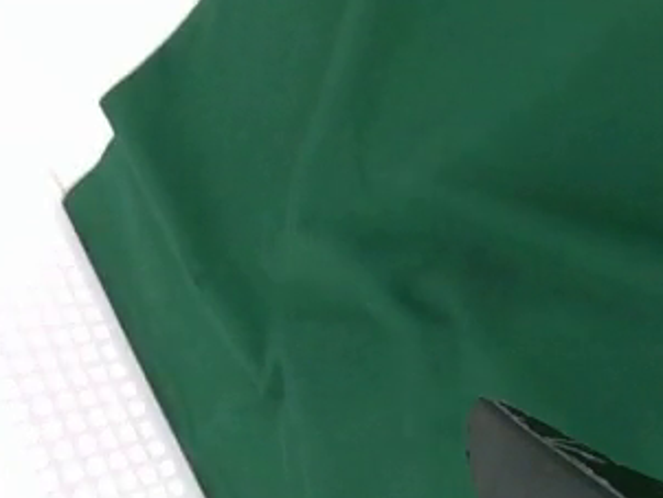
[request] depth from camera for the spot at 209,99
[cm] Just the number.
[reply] 35.6
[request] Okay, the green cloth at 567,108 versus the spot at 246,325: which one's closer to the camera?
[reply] green cloth at 567,108
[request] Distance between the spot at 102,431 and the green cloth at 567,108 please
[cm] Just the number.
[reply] 22.8
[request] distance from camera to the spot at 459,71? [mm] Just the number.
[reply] 283
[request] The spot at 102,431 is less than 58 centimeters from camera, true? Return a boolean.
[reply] True
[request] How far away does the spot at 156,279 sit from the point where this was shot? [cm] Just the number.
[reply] 40.0
